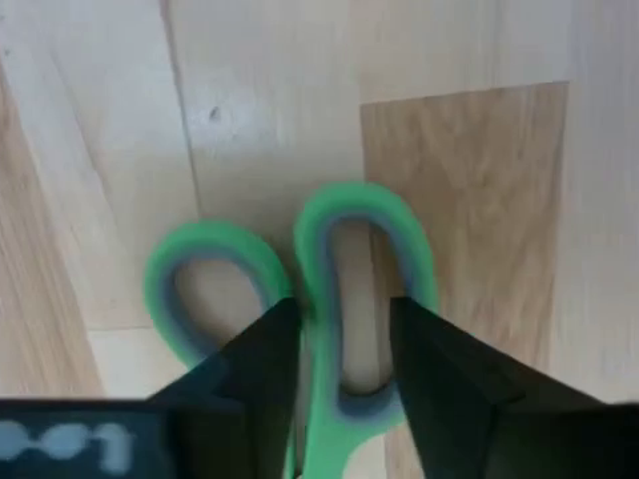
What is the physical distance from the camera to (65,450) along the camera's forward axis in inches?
1.36

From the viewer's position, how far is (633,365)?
0.385 feet

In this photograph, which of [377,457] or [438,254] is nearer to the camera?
[438,254]

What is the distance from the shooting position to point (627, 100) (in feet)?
0.32

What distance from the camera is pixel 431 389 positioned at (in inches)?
3.05

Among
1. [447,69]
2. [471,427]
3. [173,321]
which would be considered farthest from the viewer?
[173,321]

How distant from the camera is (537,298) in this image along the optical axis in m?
0.11

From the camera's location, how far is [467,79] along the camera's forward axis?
0.322 ft

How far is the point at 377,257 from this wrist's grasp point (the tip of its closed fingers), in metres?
0.02

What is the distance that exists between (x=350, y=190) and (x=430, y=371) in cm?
4.8

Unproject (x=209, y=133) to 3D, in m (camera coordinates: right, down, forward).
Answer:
(-0.027, -0.026, 0.106)

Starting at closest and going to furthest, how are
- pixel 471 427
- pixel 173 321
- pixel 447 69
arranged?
pixel 471 427 < pixel 447 69 < pixel 173 321

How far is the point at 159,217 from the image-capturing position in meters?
0.11

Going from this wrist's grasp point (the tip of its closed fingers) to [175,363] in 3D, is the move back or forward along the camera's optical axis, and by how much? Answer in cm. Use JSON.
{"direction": "forward", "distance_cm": 1.9}

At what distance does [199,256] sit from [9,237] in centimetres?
5.6

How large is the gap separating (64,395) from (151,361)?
0.04 meters

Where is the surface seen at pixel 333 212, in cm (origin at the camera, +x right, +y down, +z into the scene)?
(0.3, -0.7, 10.8)

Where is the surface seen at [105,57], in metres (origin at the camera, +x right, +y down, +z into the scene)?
(-0.051, -0.044, 0.102)

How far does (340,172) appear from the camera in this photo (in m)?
0.11

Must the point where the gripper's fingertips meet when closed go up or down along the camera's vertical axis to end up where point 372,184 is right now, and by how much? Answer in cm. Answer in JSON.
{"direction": "up", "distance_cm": 3.4}

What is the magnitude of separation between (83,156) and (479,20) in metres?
0.10

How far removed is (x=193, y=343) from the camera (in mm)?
121

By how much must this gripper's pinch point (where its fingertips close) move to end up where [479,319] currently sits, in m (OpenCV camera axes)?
(0.036, 0.002, 0.007)

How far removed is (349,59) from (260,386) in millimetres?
73

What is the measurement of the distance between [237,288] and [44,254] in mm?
57

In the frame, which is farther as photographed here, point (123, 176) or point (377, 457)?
point (377, 457)
